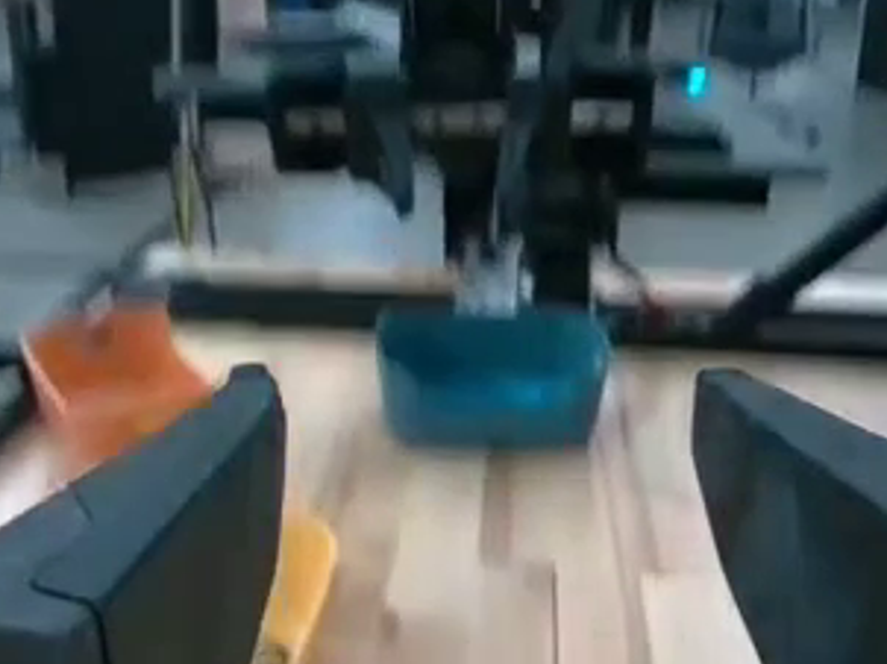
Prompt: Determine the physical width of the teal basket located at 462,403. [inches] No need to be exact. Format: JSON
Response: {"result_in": 6}

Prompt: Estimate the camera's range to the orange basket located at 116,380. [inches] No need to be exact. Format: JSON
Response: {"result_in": 27}

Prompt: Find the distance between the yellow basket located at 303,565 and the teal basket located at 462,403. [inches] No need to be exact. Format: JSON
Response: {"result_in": 7}

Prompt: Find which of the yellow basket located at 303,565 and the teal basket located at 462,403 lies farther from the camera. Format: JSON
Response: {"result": "teal basket"}

